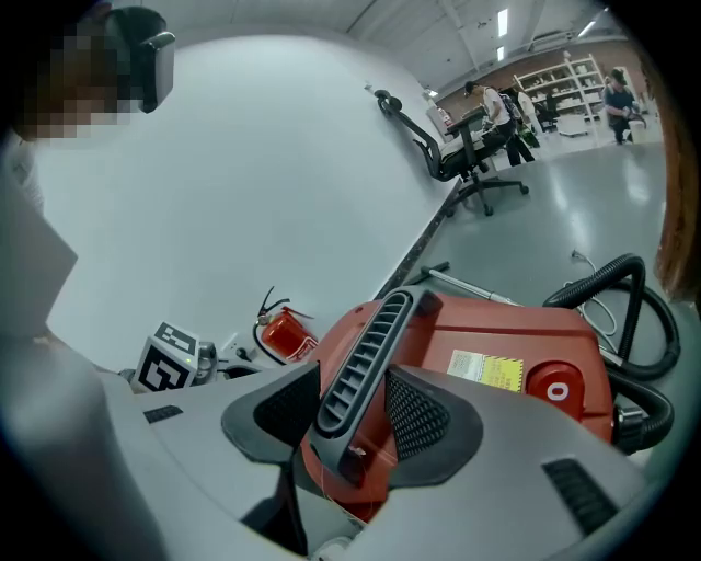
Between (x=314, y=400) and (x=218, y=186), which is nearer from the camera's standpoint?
(x=314, y=400)

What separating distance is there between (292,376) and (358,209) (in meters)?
0.841

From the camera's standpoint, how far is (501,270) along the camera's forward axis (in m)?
0.577

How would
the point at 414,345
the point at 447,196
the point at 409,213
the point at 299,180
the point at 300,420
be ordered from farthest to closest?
1. the point at 447,196
2. the point at 409,213
3. the point at 299,180
4. the point at 414,345
5. the point at 300,420

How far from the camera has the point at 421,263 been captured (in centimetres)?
99.7

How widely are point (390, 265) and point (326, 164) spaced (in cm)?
62.8

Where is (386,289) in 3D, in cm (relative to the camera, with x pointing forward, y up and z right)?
(88.1, -3.8, 18.7)

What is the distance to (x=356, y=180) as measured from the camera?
31.49 inches

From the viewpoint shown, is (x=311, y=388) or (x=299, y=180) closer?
(x=311, y=388)

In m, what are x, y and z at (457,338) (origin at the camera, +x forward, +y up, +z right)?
(0.108, -0.041, 0.079)

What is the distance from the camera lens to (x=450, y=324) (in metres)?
0.116

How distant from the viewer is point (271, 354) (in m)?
0.513

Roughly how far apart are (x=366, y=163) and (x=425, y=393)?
3.536 feet

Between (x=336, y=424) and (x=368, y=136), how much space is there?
129.3 cm

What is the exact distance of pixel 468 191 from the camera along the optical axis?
1085 millimetres

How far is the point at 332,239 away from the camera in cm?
72.5

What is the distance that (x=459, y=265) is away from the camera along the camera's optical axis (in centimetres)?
77.1

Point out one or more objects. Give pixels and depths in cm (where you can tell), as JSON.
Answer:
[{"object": "office chair", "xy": [459, 137]}, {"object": "white wall", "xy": [275, 163], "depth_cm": 57.4}, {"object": "red vacuum cleaner", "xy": [493, 334], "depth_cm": 9.2}, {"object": "black hose", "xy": [577, 286]}, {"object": "fire extinguisher", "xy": [286, 334], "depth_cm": 48.2}]
